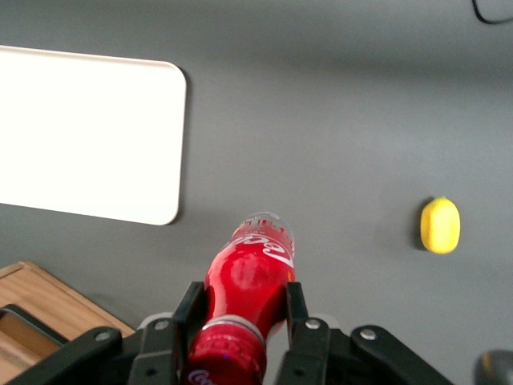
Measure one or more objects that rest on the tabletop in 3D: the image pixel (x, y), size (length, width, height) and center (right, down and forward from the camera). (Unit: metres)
1. yellow lemon: [440, 220], [0.085, 0.049, 0.040], [0.286, 0.049, 0.480] m

